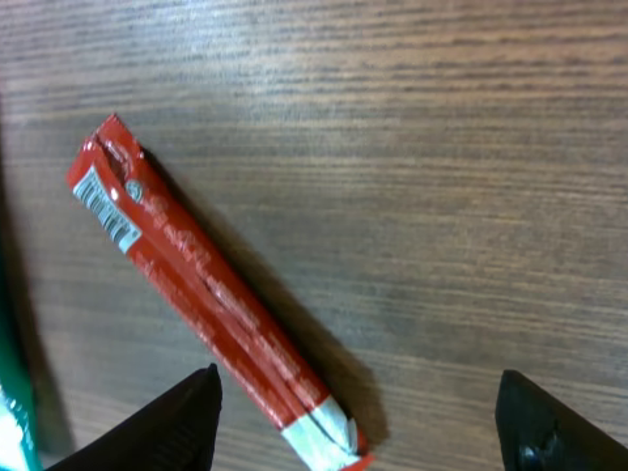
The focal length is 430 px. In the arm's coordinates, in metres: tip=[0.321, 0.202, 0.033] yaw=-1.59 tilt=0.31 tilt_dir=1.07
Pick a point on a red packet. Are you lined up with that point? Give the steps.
Red packet: pixel (114, 181)
Going straight down, the gripper lands at: (396, 305)
Gap right in the picture ~ -0.098 m
Gap up in the picture ~ 0.036 m
Picture right, in the arm's axes = (cos(yaw), sin(yaw)) = (cos(-1.59), sin(-1.59)) = (-0.019, -1.000)
Picture up, in the arm's axes = (-sin(yaw), cos(yaw)) = (1.000, -0.019)
Move = gap right * picture right + gap up * picture up = -0.098 * (-0.019, -1.000) + 0.036 * (1.000, -0.019) = (0.038, 0.097) m
New position = tip + move = (0.321, 0.202) + (0.038, 0.097) = (0.359, 0.299) m
Length of the move = sqrt(0.038**2 + 0.097**2) = 0.104 m
Lined up (within 0.02 m)? 0.104 >= 0.02, so no
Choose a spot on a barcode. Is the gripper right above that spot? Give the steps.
Barcode: pixel (90, 191)
Going straight down, the gripper lands at: (396, 305)
Gap right in the picture ~ -0.109 m
Gap up in the picture ~ 0.032 m
Picture right, in the arm's axes = (cos(yaw), sin(yaw)) = (cos(-1.59), sin(-1.59)) = (-0.019, -1.000)
Picture up, in the arm's axes = (-sin(yaw), cos(yaw)) = (1.000, -0.019)
Move = gap right * picture right + gap up * picture up = -0.109 * (-0.019, -1.000) + 0.032 * (1.000, -0.019) = (0.034, 0.108) m
New position = tip + move = (0.321, 0.202) + (0.034, 0.108) = (0.355, 0.310) m
Length of the move = sqrt(0.034**2 + 0.108**2) = 0.113 m
Lined up (within 0.02 m)? 0.113 >= 0.02, so no
